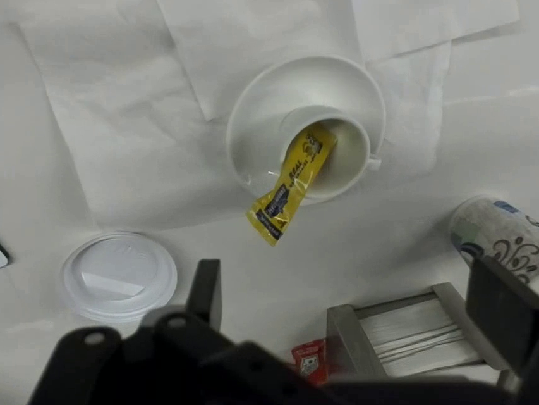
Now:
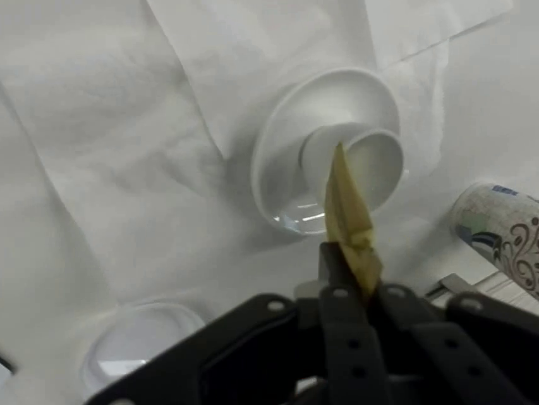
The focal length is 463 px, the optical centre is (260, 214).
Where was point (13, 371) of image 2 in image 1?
[10, 261]
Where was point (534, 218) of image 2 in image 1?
[518, 237]
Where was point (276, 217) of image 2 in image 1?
[248, 181]
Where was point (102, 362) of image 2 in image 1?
[82, 272]
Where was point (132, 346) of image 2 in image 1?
[109, 267]
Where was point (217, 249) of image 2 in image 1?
[195, 200]
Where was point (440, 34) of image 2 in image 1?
[437, 36]
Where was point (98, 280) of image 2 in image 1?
[86, 202]
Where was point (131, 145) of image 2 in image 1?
[121, 91]
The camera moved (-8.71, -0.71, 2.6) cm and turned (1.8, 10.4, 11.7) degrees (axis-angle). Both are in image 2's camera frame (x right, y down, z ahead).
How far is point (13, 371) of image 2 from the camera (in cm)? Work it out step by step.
In image 1: (10, 261)
Lens distortion: small
Corrected for the turn = (10, 261) rotated by (-1.8, -10.4, -11.7) degrees = (-94, 348)
Shift in x = -94 - 13 = -107 px
Pixels from centre = -94 - 260 = -354 px
Depth = (focal length * move right - pixels from centre * move ahead) / shift = (463 * (-8.71) - (-354) * 2.6) / (-107) = (-4032.73 - (-920.4)) / (-107) = -3112.33 / (-107) = 29.1 cm
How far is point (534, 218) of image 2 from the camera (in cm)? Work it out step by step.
In image 1: (518, 237)
Lens distortion: small
Corrected for the turn = (518, 237) rotated by (-1.8, -10.4, -11.7) degrees = (418, 209)
Shift in x = 418 - 534 = -116 px
Pixels from centre = 418 - 260 = 158 px
Depth = (focal length * move right - pixels from centre * move ahead) / shift = (463 * (-8.71) - 158 * 2.6) / (-116) = (-4032.73 - 410.8) / (-116) = -4443.53 / (-116) = 38.3 cm
